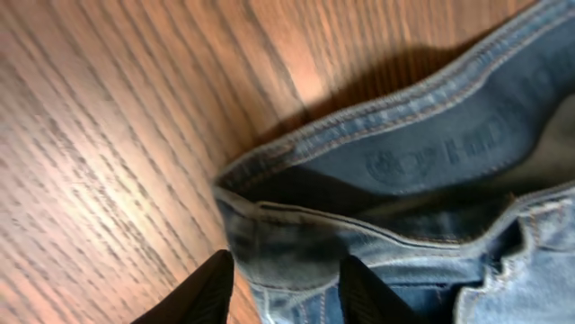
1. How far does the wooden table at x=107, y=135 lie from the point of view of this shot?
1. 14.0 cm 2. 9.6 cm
2
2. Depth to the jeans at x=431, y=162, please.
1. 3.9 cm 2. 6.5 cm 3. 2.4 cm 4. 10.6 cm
4
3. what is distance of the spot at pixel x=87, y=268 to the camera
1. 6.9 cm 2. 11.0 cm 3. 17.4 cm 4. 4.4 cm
2
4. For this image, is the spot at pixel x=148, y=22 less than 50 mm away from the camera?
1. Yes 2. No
2
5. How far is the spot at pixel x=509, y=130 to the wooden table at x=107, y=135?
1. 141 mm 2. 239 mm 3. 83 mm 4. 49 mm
1
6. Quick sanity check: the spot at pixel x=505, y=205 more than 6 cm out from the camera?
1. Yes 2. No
1
